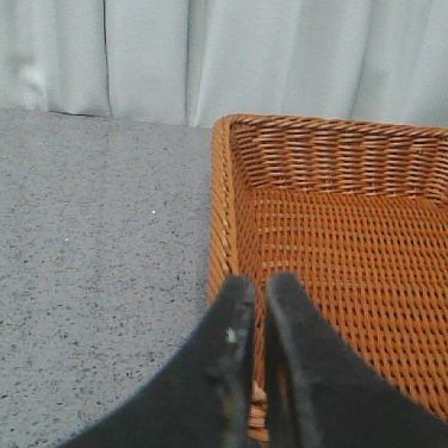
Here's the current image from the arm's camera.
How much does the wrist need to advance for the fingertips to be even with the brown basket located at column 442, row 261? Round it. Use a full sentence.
Along the tool axis, the brown basket located at column 442, row 261 sits beyond the tool tip by 11 in.
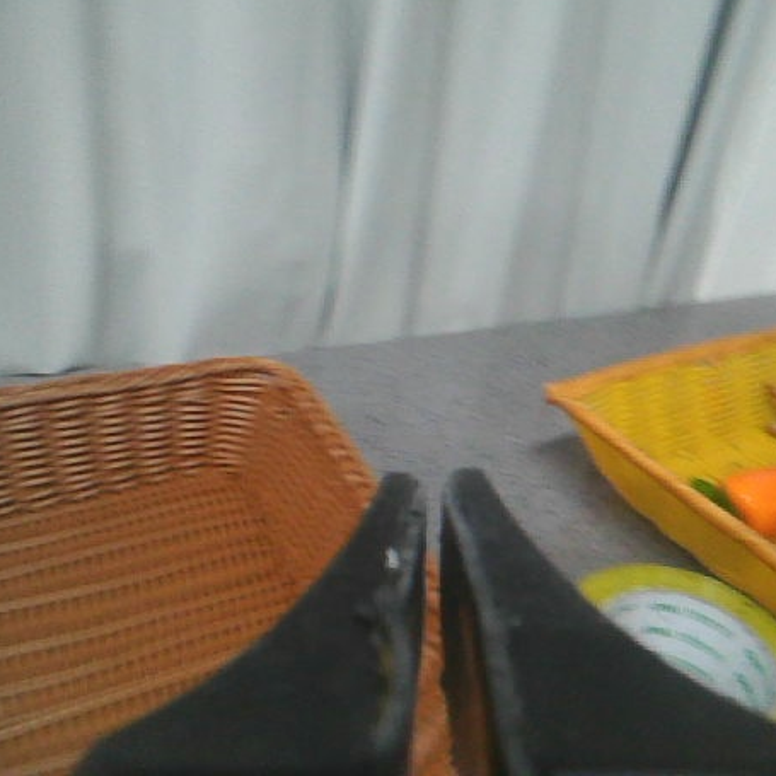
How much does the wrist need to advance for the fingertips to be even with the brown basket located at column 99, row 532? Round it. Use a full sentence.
Along the tool axis, the brown basket located at column 99, row 532 sits beyond the tool tip by 11 in.
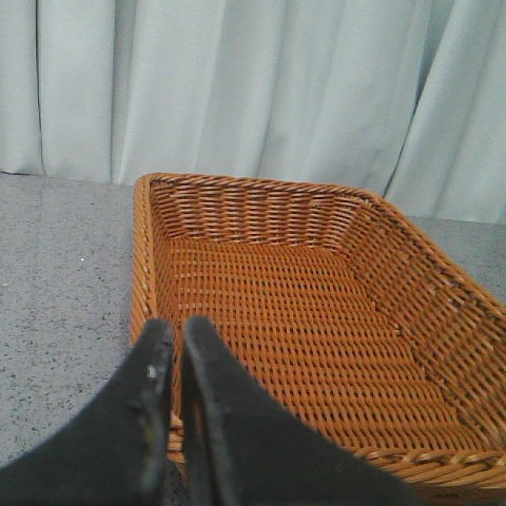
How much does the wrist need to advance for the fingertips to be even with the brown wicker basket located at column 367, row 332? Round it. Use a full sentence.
Along the tool axis, the brown wicker basket located at column 367, row 332 sits beyond the tool tip by 10 in.
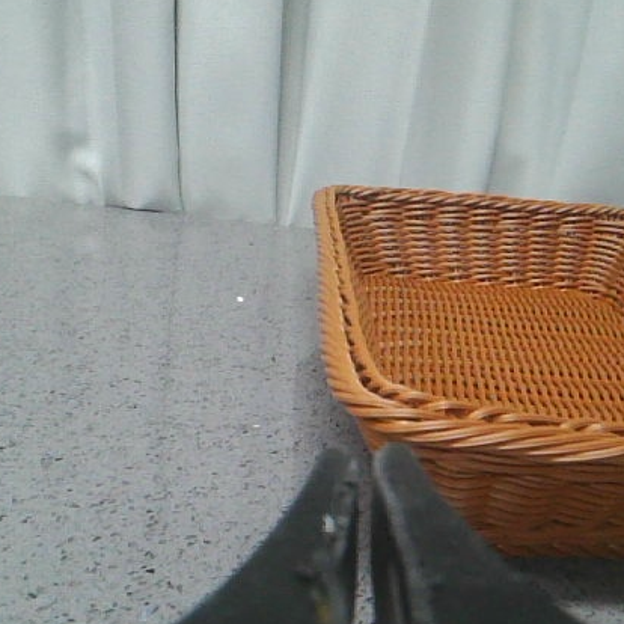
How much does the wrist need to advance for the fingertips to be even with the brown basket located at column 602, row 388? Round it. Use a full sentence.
Along the tool axis, the brown basket located at column 602, row 388 sits beyond the tool tip by 10 in.
